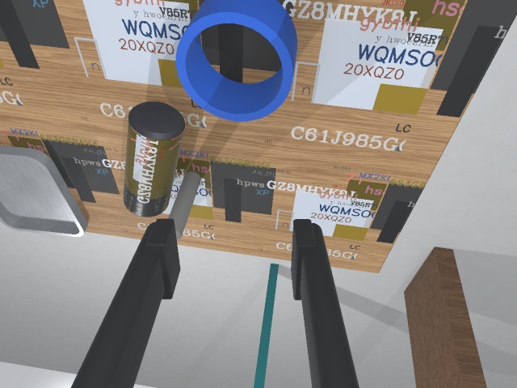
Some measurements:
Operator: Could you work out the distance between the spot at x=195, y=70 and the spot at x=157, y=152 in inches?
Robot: 4 inches
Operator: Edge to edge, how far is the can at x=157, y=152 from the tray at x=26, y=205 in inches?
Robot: 4 inches
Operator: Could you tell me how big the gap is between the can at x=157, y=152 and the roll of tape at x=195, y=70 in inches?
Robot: 2 inches
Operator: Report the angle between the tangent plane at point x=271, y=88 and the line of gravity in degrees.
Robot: 0°
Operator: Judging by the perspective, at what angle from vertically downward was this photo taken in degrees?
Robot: 48°
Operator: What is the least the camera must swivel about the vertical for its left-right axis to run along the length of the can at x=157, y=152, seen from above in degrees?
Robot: 72°
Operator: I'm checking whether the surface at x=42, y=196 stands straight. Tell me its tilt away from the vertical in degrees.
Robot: 90°
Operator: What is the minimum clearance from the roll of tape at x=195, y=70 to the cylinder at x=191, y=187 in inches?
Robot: 5 inches
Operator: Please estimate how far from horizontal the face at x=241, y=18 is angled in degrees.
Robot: 1°
